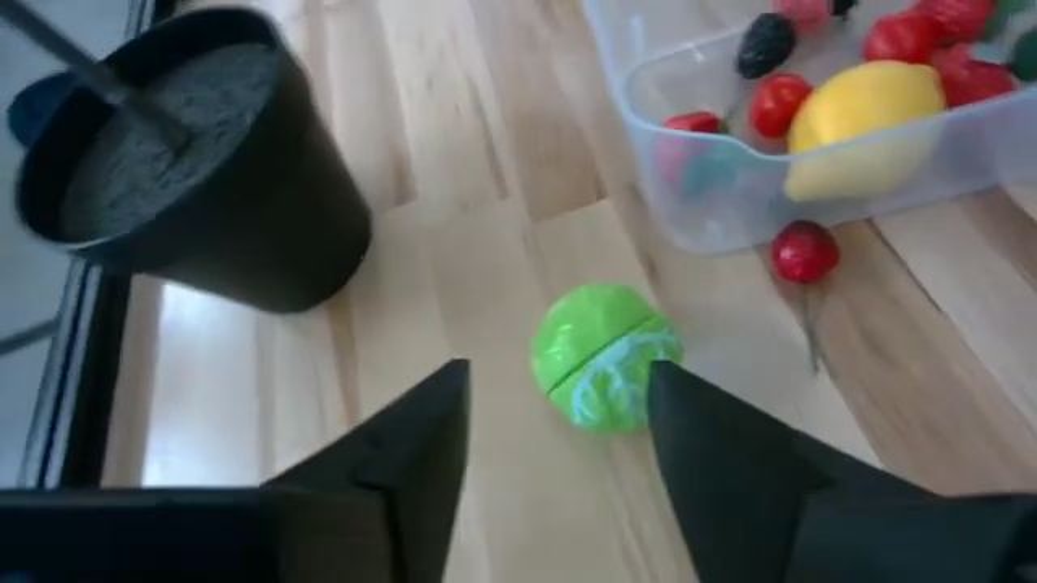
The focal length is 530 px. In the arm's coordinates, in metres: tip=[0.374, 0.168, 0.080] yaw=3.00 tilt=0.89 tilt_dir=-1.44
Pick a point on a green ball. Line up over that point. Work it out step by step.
Green ball: pixel (603, 357)
Spot straight below the gripper: (630, 463)
Gap right in the picture ~ -0.001 m
Gap up in the picture ~ 0.025 m
Picture right, in the arm's axes = (cos(yaw), sin(yaw)) = (cos(3.00), sin(3.00)) = (-0.990, 0.141)
Picture up, in the arm's axes = (-sin(yaw), cos(yaw)) = (-0.141, -0.990)
Move = gap right * picture right + gap up * picture up = -0.001 * (-0.990, 0.141) + 0.025 * (-0.141, -0.990) = (-0.003, -0.025) m
Goal = tip + move = (0.374, 0.168) + (-0.003, -0.025) = (0.371, 0.143) m
Length of the move = sqrt((-0.003)**2 + (-0.025)**2) = 0.025 m
Already lined up (within 0.02 m)? 0.025 >= 0.02, so no
